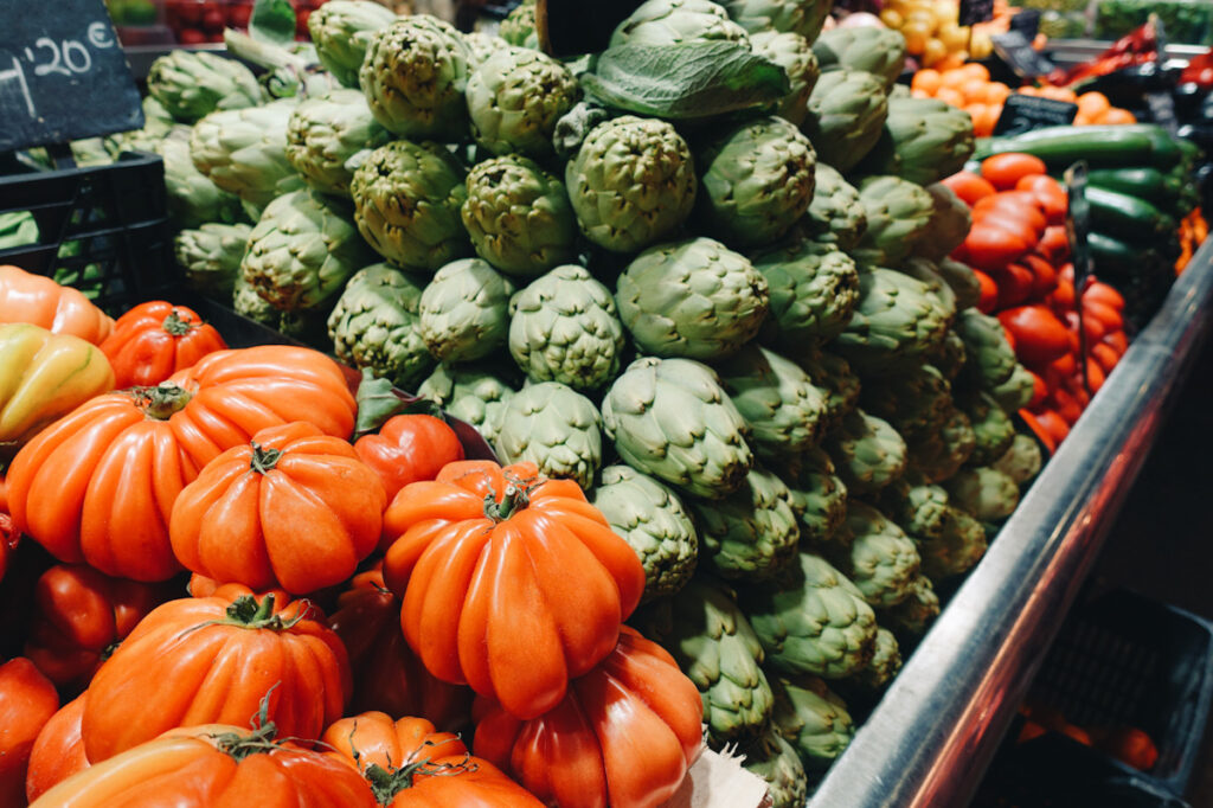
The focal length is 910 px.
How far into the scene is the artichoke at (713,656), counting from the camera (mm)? About 570 millimeters.
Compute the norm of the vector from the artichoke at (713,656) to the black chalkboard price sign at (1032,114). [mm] approx 1047 millimeters
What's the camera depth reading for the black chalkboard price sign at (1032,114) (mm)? Somewhere near 1272 millimeters.
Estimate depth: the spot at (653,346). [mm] Approximately 590 millimeters.
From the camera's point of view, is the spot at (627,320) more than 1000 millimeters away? no
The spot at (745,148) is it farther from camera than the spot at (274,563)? yes
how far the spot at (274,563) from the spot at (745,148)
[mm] approx 382 millimeters
